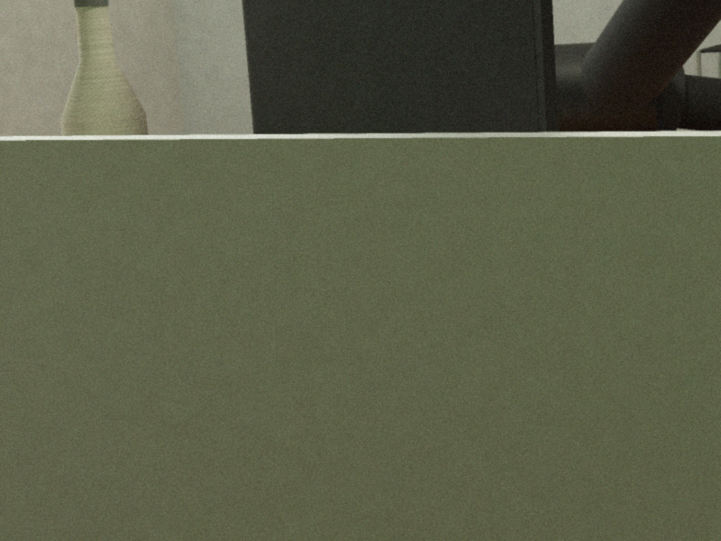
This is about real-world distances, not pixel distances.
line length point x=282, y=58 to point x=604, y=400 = 2.1 feet.
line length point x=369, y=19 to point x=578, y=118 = 1.6 feet.
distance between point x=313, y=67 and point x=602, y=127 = 1.3 feet.
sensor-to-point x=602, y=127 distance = 5.0 feet.
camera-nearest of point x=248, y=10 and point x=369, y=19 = Point x=369, y=19.
